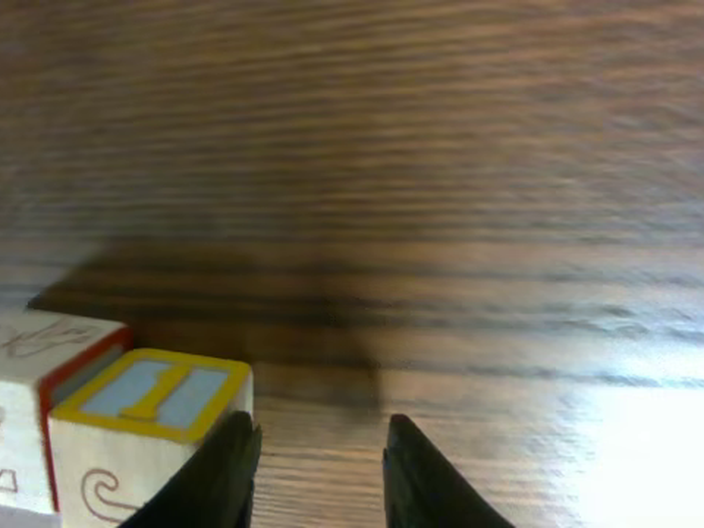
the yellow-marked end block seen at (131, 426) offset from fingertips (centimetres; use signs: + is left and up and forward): (3.3, 1.0, -0.7)
